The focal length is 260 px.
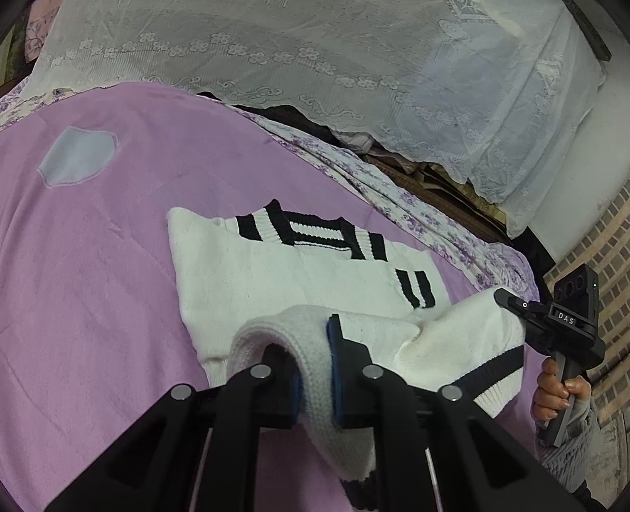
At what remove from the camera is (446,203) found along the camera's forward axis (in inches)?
29.12

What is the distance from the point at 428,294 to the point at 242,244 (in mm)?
276

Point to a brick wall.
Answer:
[622,244]

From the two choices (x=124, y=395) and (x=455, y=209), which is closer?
(x=124, y=395)

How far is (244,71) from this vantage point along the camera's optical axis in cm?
51.6

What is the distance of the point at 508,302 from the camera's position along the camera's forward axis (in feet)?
0.736

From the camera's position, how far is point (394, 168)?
2.311ft

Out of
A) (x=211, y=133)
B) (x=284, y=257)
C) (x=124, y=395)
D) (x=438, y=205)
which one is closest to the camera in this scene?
(x=124, y=395)

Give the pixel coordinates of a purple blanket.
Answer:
(90, 257)

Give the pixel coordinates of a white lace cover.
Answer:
[318,61]

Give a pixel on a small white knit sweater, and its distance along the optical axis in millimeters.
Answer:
[276, 286], 250 millimeters

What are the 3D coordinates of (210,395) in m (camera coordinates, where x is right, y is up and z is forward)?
(-0.035, -0.047, 0.072)

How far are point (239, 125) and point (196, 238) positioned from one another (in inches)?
13.64

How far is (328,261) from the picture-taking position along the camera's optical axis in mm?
320

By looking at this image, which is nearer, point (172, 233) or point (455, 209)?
point (172, 233)

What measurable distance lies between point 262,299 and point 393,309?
16.4 cm

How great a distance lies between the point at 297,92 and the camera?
0.570 metres

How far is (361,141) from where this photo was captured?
2.141ft

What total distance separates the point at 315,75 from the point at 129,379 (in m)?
0.698

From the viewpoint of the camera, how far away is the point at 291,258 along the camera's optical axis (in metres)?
0.288

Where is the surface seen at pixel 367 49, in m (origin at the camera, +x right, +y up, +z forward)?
(0.133, 0.525, 0.480)
